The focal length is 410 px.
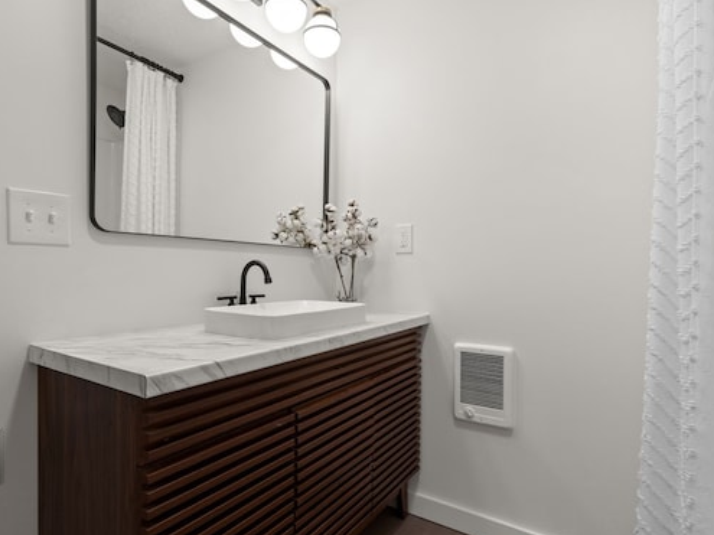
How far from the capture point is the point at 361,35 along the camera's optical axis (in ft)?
6.77

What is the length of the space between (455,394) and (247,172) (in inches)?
48.9

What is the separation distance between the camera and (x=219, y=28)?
1.53 m

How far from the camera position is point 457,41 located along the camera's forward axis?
178 cm

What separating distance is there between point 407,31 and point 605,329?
1497 mm

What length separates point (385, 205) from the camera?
1936 mm

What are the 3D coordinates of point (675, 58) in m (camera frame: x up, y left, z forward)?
(0.54, -0.82, 1.12)

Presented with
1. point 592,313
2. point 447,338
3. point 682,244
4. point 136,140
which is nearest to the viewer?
point 682,244

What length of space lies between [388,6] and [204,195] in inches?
50.7

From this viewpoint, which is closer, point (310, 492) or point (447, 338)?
point (310, 492)

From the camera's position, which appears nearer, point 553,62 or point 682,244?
point 682,244

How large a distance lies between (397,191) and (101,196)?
1187mm

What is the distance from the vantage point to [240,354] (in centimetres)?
89

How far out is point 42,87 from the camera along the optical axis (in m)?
1.03

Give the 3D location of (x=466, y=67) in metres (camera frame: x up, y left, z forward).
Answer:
(0.82, -0.45, 1.75)

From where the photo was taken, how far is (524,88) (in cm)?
162

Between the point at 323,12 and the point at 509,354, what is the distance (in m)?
1.56

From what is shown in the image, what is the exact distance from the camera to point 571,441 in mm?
1499

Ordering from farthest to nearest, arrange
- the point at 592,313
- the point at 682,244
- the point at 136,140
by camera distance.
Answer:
the point at 592,313
the point at 136,140
the point at 682,244

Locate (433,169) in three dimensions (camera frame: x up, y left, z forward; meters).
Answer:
(0.42, -0.33, 1.81)

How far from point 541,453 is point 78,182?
1769 millimetres

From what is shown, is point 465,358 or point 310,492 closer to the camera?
point 310,492

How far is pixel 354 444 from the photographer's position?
132 centimetres
